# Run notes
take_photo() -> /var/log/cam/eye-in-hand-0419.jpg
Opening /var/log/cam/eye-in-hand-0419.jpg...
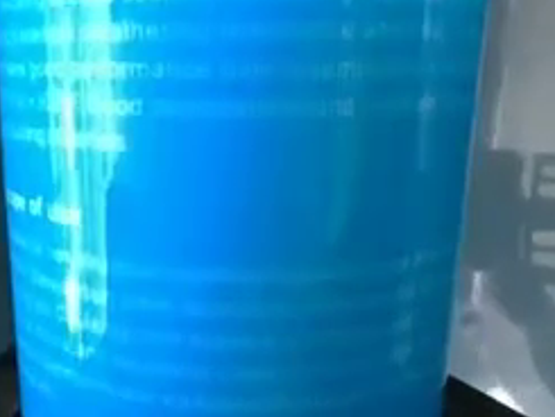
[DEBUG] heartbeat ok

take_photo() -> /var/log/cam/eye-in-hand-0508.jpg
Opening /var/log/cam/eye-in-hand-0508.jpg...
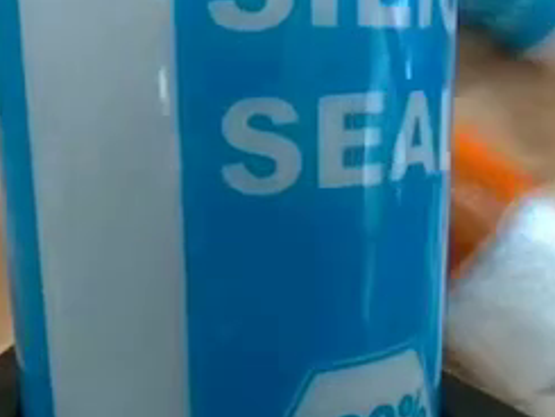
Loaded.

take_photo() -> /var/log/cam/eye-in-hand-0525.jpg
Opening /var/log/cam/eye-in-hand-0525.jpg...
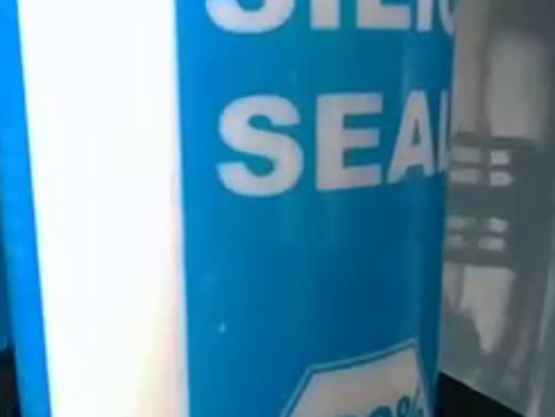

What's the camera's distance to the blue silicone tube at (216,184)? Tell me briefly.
6.1cm from the camera.

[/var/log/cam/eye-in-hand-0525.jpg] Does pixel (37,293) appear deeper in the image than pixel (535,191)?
no

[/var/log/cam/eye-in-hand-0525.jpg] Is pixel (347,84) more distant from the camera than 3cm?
yes

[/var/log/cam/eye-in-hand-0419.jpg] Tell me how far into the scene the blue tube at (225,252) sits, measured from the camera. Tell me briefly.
Approximately 6.0cm.

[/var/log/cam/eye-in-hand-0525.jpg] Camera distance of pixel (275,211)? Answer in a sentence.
I'd say 6.2cm.

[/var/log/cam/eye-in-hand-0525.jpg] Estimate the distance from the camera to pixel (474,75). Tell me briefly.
About 17.9cm.

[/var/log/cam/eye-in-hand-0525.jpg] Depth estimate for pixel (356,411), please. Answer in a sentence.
The depth is 6.8cm.

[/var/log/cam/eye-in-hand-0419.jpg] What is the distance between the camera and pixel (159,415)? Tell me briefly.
6.2cm.

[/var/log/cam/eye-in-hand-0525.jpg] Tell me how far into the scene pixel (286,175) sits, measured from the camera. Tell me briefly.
About 6.2cm.

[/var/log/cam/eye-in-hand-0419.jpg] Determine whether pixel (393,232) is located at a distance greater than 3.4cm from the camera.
yes

